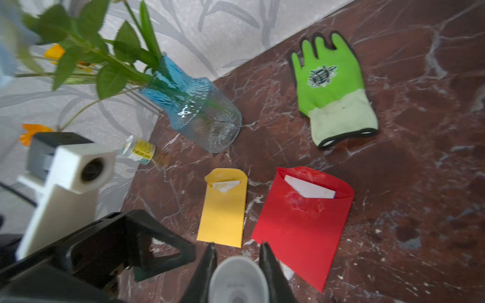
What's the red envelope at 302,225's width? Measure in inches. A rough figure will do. About 4 inches.
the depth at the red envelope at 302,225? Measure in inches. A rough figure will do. About 9 inches.
